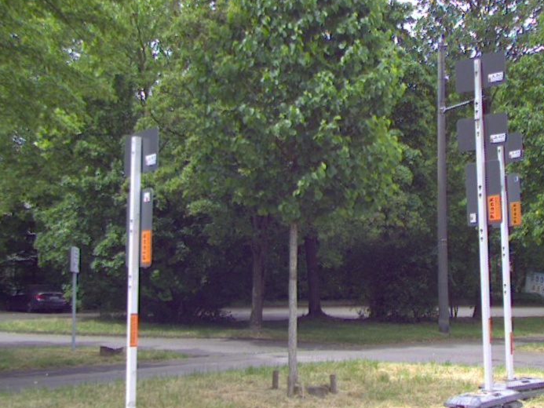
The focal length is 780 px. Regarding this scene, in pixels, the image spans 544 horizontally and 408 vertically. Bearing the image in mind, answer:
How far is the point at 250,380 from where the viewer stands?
11.1 metres

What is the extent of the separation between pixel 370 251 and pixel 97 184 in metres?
11.2

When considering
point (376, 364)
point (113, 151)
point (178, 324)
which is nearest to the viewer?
point (376, 364)

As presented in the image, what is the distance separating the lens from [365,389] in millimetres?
9937

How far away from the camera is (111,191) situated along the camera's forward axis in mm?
23857

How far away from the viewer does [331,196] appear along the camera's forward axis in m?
10.2

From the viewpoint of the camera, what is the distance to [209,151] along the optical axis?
10957mm

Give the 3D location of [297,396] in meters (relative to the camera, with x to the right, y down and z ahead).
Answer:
(0.32, 2.26, 9.37)

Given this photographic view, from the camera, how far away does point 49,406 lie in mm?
8309

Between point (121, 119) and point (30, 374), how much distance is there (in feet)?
46.1

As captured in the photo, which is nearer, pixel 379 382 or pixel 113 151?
pixel 379 382

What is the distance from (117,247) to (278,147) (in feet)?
48.8

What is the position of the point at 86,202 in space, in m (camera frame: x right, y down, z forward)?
(-5.70, -0.04, 24.06)

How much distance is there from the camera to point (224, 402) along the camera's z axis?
8.53 meters

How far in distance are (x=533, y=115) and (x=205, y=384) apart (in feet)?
43.5

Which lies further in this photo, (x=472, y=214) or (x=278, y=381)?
(x=278, y=381)

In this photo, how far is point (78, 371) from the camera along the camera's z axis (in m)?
13.0

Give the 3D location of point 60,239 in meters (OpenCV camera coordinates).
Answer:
(-6.64, 1.08, 24.39)

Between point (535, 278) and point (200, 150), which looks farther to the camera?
point (535, 278)

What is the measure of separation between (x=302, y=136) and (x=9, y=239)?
38.1m

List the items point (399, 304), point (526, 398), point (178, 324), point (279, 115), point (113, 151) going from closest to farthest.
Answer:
point (526, 398) < point (279, 115) < point (178, 324) < point (113, 151) < point (399, 304)

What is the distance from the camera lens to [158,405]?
8.69 meters

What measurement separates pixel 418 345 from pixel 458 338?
10.6 ft
